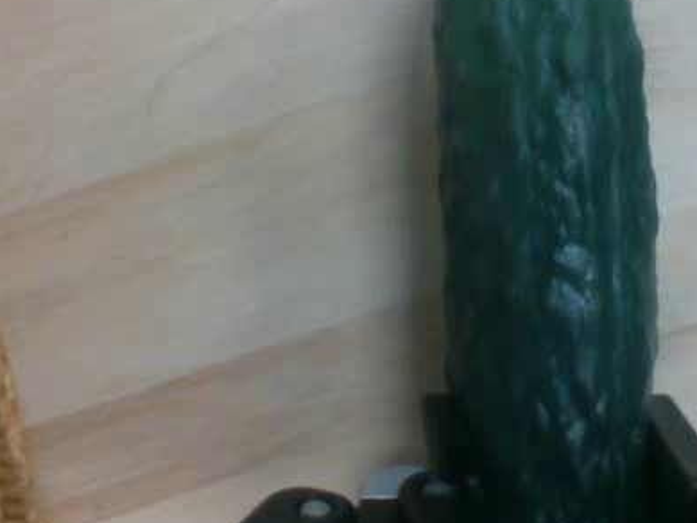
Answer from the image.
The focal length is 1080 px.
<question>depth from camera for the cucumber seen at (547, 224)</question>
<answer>159 mm</answer>
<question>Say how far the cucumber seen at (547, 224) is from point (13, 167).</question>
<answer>136 mm</answer>
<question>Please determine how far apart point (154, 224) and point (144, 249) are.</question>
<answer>6 mm</answer>
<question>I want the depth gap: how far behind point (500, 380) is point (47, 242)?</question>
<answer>84 mm</answer>
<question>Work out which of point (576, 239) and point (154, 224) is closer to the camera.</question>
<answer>point (576, 239)</answer>
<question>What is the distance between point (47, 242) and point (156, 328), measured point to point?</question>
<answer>31 mm</answer>
